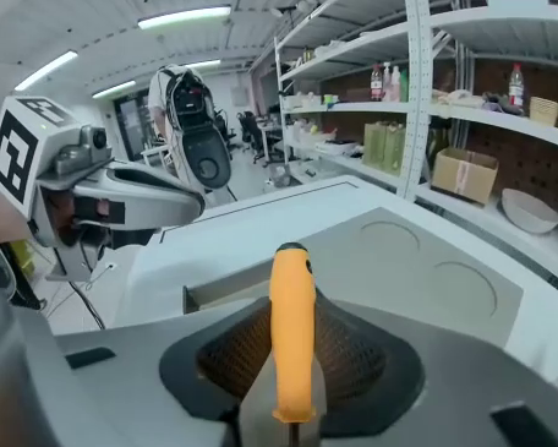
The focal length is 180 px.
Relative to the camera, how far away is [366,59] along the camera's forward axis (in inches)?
44.16

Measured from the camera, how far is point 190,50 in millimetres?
3247

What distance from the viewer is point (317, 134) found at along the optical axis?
5.841ft

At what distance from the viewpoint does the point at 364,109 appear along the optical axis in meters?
0.996

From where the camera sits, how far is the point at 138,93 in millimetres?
4202

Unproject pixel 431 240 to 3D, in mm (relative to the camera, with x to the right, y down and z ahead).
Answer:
(200, 26, 201)

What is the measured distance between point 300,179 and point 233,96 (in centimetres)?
466.9

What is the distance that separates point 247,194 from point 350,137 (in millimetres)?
1593

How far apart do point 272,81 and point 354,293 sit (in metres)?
3.502

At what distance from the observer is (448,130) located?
90.2cm

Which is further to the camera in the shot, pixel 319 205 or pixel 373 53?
pixel 373 53

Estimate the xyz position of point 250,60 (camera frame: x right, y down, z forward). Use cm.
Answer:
(-92.5, -472.3, 427.6)

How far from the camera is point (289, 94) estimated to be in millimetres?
2165

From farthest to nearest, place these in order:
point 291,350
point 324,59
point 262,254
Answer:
point 324,59, point 262,254, point 291,350

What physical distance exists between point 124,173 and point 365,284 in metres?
0.262

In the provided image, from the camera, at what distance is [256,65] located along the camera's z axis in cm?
409.0

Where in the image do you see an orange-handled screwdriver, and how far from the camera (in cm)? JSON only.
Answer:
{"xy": [291, 343], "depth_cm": 9.1}

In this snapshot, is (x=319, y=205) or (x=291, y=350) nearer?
(x=291, y=350)
